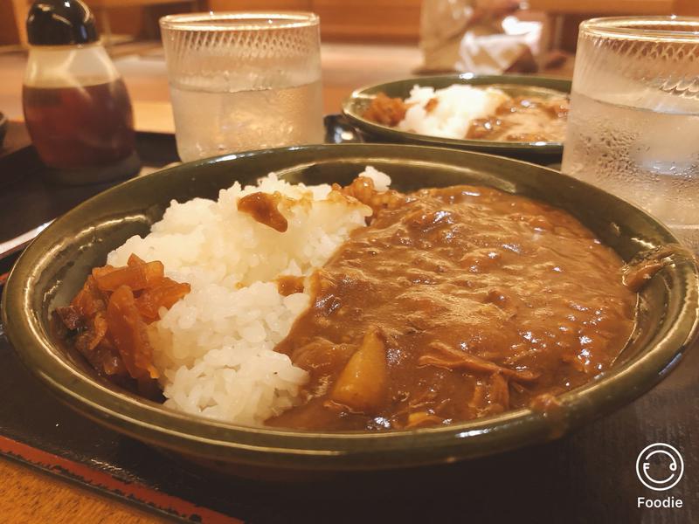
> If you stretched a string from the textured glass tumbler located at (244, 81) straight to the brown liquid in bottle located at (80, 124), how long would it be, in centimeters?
about 9.3 cm
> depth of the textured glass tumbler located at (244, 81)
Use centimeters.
about 46.9 cm
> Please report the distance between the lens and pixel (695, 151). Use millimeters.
about 363 mm
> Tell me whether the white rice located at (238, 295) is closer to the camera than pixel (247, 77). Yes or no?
yes
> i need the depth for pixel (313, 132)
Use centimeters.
about 48.9 cm
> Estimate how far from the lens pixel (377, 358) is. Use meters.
about 0.292 m
